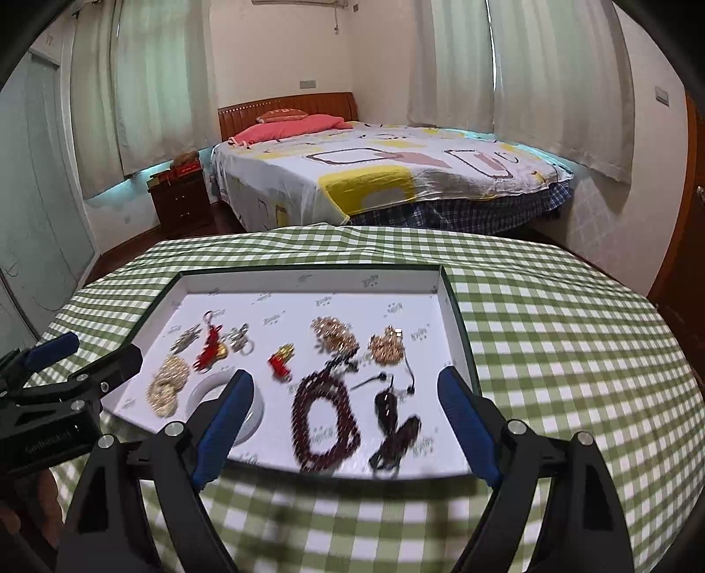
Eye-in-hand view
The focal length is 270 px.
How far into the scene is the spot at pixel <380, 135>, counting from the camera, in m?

About 1.228 metres.

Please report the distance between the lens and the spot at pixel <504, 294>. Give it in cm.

About 27.7 centimetres.

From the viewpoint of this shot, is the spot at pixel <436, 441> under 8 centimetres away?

No.

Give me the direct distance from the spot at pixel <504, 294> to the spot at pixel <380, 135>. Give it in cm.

About 129.4 centimetres.

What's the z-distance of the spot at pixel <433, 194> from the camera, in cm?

About 57.6 centimetres.

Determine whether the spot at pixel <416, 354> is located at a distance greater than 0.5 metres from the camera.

No.

